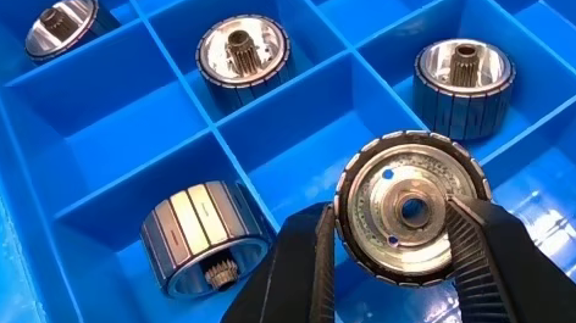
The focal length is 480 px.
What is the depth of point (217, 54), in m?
0.172
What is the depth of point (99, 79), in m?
0.172
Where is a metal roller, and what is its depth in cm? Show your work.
Location: (204, 237)
Opposite edges: (151, 266), (255, 214)
Apparent size = √((255 - 151)² + (266 - 214)²) = 116 px
True size ≈ 3.1 cm
Distance = focal length · true size / apparent size = 480 · 3.1 / 116 = 12.8 cm
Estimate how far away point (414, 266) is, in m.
0.111
